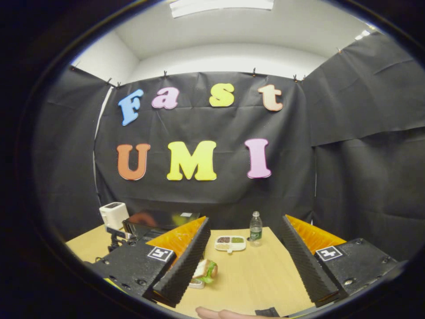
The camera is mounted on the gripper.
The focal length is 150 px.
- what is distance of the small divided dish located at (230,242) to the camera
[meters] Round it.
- Roughly 0.64 m
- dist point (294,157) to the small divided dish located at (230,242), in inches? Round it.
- Roughly 31 in
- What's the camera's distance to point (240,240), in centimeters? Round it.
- Roughly 66 cm
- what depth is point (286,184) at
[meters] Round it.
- Roughly 0.90 m
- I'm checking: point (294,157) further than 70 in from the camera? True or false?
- False
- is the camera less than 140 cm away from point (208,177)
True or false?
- True
